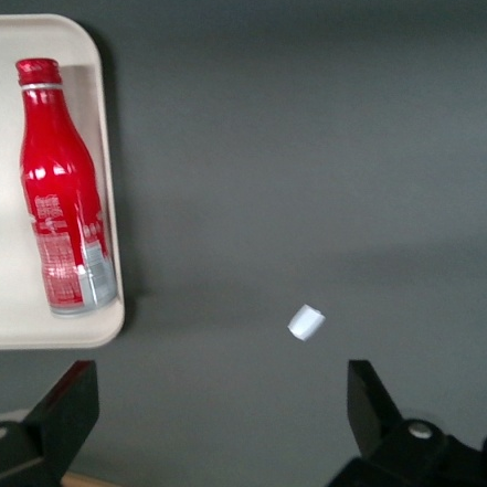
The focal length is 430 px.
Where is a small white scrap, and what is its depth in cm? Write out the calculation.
Pixel: (304, 324)
Edge pixels: (293, 334), (317, 310)
Apparent span = √((317 - 293)² + (334 - 310)²) = 34 px
Actual span ≈ 3.1 cm
Depth = focal length × actual span / apparent span = 430 × 3.1 / 34 = 39.2 cm
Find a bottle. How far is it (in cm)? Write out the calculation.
Pixel: (64, 205)
Edge pixels: (34, 59), (85, 311)
Apparent span = √((85 - 34)² + (311 - 59)²) = 257 px
Actual span ≈ 18.3 cm
Depth = focal length × actual span / apparent span = 430 × 18.3 / 257 = 30.6 cm
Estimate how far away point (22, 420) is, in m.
0.108
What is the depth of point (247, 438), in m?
0.406
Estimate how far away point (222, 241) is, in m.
0.359
